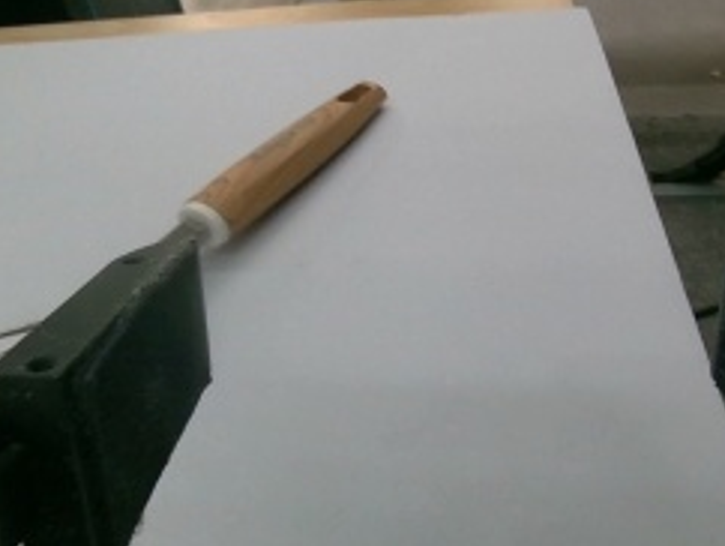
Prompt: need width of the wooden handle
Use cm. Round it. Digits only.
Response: 2

